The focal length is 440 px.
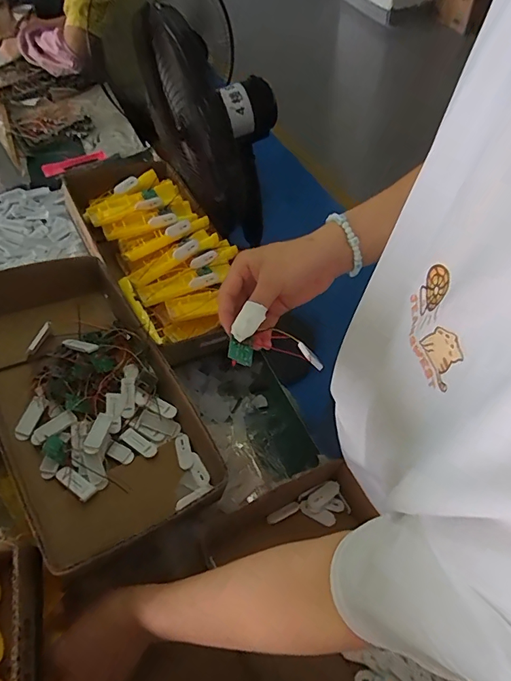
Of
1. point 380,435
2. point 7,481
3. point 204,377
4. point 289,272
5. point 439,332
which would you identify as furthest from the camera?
point 204,377

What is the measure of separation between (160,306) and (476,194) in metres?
0.560

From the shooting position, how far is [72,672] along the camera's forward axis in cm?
42.6

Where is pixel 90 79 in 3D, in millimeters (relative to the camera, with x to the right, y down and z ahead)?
(-532, -844, 1406)

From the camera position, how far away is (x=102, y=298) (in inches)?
27.78

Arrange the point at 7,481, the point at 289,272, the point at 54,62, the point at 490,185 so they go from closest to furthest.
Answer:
the point at 490,185 → the point at 289,272 → the point at 7,481 → the point at 54,62

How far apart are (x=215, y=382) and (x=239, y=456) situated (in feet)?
0.449

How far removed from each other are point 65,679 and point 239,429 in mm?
352

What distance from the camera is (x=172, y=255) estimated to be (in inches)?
28.44

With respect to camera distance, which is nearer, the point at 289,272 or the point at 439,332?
the point at 439,332

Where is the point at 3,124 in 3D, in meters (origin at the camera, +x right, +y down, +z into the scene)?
(-0.738, -0.633, 1.277)

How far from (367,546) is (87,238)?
2.273ft

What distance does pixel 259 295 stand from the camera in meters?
0.414

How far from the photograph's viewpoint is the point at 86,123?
1265 millimetres

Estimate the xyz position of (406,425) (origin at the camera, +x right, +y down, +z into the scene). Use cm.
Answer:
(10.2, 5.7, 29.5)

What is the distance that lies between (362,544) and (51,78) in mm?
1648

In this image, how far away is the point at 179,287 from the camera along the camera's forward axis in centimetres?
70.0

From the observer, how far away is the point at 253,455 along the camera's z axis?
0.647m

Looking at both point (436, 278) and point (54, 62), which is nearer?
point (436, 278)

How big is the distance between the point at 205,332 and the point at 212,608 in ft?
1.325

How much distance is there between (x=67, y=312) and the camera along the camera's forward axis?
68.1cm

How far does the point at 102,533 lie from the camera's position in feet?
1.682

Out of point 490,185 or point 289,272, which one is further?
point 289,272
